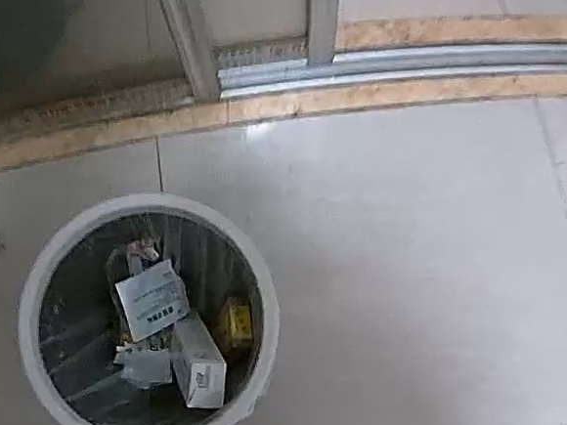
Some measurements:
Where in the image can you see a white box? If it isn't there, say N/A.
198,363
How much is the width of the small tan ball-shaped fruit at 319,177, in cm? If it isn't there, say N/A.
N/A
Width across the white paper packet at 151,298, please. (Unit: cm)
If it isn't there, say N/A.
about 7.3 centimetres
